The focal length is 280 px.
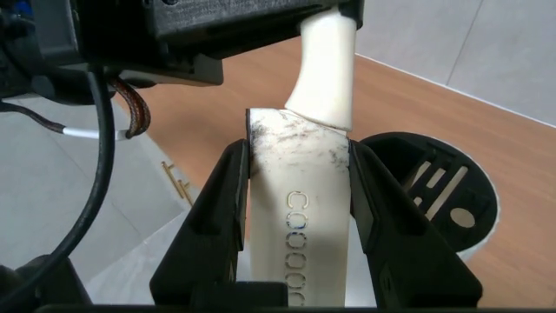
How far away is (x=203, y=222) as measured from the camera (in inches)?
3.46

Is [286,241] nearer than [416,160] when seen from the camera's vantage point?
Yes

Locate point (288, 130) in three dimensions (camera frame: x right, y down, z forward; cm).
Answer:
(0.6, -1.1, 12.4)

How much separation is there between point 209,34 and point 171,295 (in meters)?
0.103

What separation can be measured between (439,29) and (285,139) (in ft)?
2.220

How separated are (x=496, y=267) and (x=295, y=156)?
1.430 ft

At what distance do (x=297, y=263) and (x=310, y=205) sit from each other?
0.026 meters

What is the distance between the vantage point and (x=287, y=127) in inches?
4.87

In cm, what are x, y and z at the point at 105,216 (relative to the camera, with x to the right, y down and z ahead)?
(-66.4, 24.2, 110.5)

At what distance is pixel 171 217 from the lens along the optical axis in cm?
134.3

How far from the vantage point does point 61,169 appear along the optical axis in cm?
91.1

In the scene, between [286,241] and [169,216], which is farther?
[169,216]

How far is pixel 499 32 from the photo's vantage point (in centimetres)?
54.6

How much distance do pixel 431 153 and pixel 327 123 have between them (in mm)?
217

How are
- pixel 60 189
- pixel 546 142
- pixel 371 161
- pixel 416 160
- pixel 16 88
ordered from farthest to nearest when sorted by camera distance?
pixel 60 189 > pixel 546 142 > pixel 416 160 > pixel 16 88 > pixel 371 161

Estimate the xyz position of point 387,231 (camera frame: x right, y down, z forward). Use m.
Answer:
(0.033, 0.022, 0.083)

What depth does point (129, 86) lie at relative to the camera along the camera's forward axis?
138mm

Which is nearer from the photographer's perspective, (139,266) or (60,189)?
(60,189)

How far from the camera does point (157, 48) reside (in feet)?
0.416

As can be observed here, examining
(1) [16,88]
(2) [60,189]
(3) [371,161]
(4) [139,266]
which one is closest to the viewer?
(3) [371,161]

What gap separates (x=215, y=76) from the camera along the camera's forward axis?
17.2 cm

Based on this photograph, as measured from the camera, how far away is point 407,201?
0.303ft

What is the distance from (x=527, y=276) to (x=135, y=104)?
51.8cm
